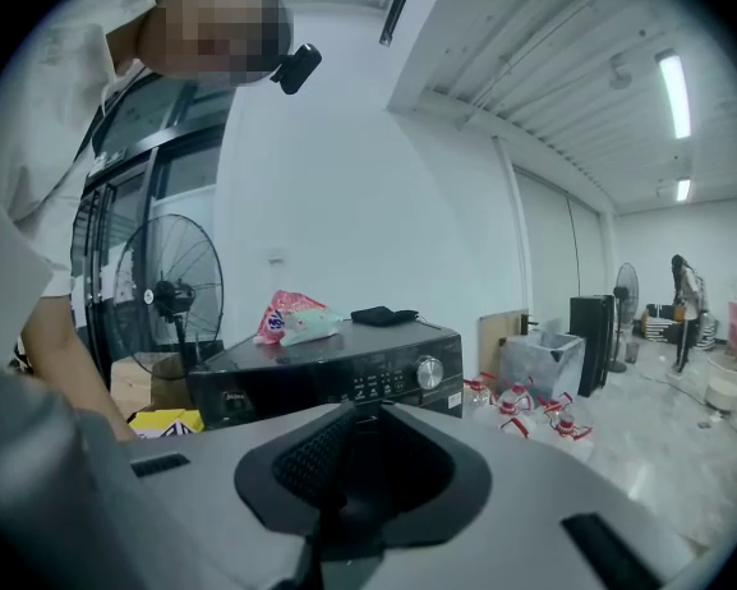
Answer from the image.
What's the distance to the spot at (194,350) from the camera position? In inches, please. I'd say 45.6 in.
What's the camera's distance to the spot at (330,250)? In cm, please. The depth is 112.5 cm.
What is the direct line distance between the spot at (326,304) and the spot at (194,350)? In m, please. Best guess: 1.145 m.
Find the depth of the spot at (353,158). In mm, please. Close to 1161 mm.
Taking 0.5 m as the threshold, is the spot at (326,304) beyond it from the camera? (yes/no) yes
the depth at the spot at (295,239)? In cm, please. The spot at (295,239) sits about 108.3 cm away.
